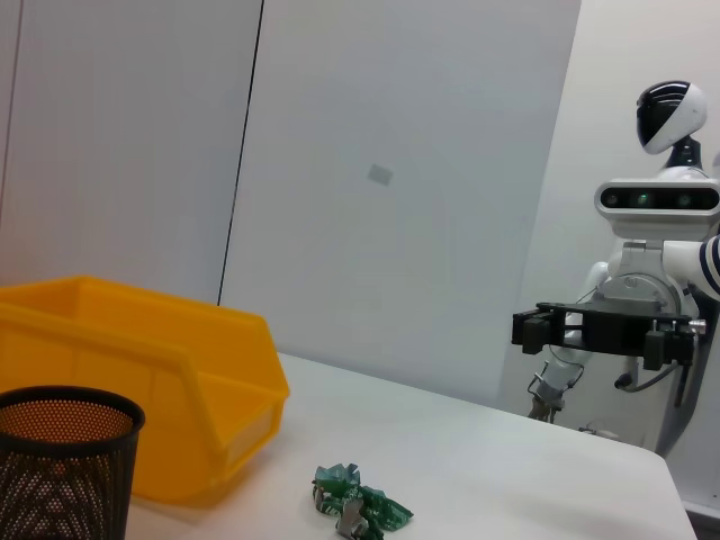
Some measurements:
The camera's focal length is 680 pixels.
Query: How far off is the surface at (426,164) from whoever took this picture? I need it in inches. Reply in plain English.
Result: Close to 34.7 inches.
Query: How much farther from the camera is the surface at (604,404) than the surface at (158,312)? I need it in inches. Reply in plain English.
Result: by 67.3 inches
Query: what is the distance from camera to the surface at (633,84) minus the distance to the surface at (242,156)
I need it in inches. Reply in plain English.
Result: Roughly 57.1 inches farther from the camera.
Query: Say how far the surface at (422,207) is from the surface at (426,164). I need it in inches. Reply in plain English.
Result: It's about 2.2 inches.
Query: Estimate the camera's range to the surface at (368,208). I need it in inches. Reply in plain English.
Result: Close to 35.6 inches.
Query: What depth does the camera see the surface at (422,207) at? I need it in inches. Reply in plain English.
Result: The camera is 35.0 inches from the surface at (422,207).
